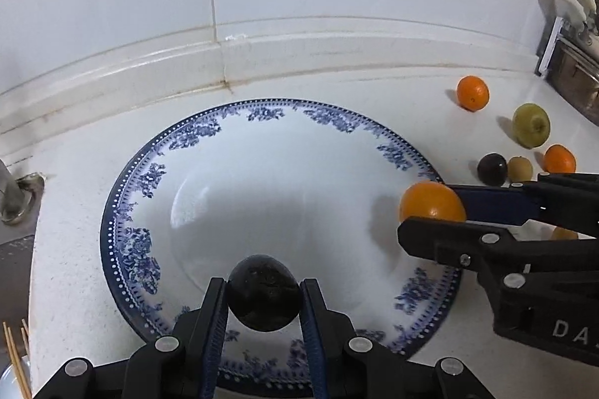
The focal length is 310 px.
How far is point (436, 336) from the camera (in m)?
0.13
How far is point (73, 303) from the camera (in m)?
0.15
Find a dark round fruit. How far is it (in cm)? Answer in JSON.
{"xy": [265, 299], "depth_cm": 10.5}
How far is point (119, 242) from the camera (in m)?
0.16
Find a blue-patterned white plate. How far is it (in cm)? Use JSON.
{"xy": [301, 182], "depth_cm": 19.7}
